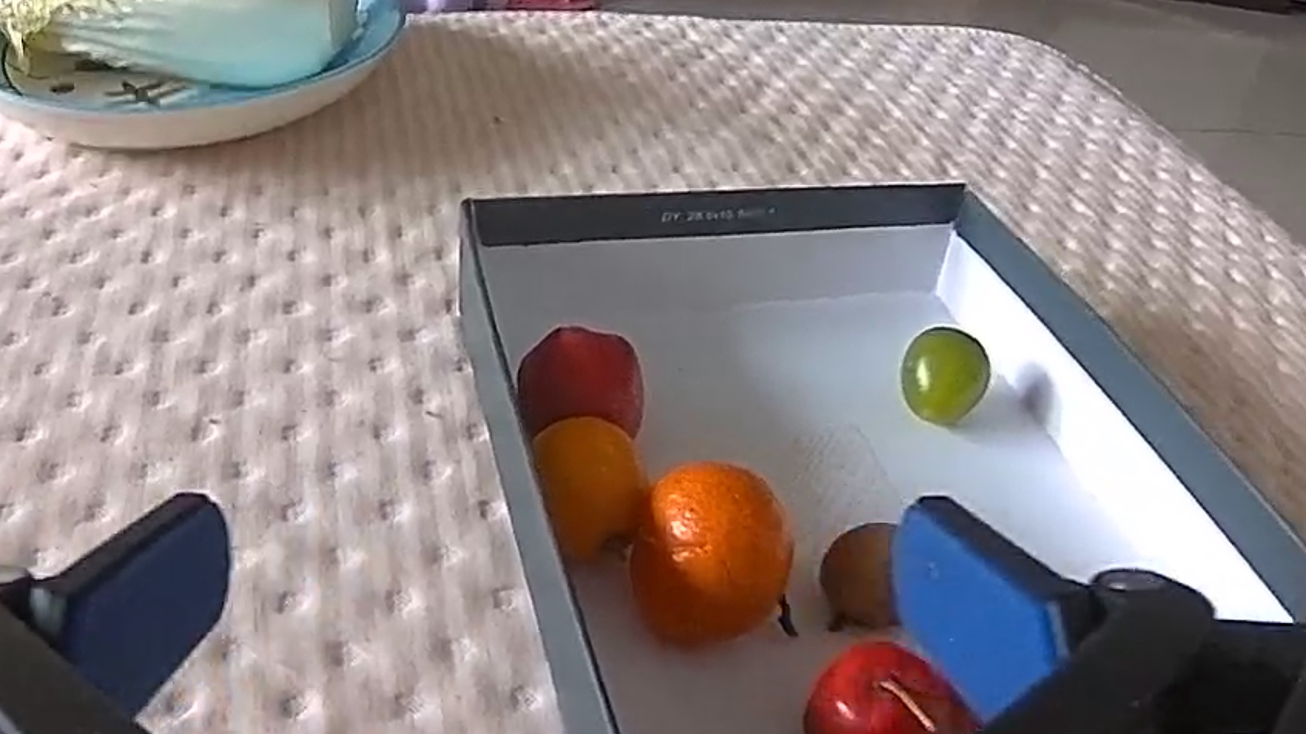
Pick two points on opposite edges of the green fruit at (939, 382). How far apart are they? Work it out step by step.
Real size ≈ 2.7 cm
Endpoints: (922, 418), (964, 332)
Apparent size = √((964 - 922)² + (418 - 332)²) = 96 px
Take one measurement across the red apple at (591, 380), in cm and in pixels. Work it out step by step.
Real size ≈ 3.2 cm
Endpoints: (517, 380), (642, 380)
Apparent size = 642 - 517 = 125 px
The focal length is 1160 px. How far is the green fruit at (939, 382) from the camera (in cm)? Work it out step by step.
Distance = focal length · real size / apparent size = 1160 · 2.7 / 96 = 32.6 cm
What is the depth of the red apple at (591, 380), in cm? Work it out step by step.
Distance = focal length · real size / apparent size = 1160 · 3.2 / 125 = 29.7 cm
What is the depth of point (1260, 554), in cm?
23.5
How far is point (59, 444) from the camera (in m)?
0.29
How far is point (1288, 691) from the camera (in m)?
0.08
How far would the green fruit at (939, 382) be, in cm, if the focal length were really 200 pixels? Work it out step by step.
Distance = focal length · real size / apparent size = 200 · 2.7 / 96 = 5.6 cm
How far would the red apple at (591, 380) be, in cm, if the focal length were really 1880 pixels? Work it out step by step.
Distance = focal length · real size / apparent size = 1880 · 3.2 / 125 = 48.1 cm
